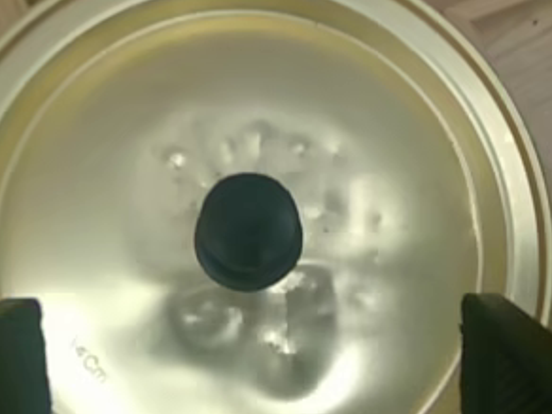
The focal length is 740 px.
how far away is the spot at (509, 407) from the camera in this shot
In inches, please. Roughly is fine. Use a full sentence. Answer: The distance from the camera to the spot at (509, 407) is 4 inches.
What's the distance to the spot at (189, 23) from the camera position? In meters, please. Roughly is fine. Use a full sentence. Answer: The camera is separated from the spot at (189, 23) by 0.21 meters.
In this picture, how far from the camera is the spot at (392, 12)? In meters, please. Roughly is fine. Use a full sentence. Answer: In camera coordinates, the spot at (392, 12) has a depth of 0.21 meters.
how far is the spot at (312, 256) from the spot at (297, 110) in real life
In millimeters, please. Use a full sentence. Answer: The 3D distance between the spot at (297, 110) and the spot at (312, 256) comes to 42 millimeters.
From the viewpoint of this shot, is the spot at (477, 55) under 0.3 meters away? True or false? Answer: True
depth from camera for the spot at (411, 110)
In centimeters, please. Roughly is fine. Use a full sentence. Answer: The spot at (411, 110) has a depth from the camera of 21 centimeters.
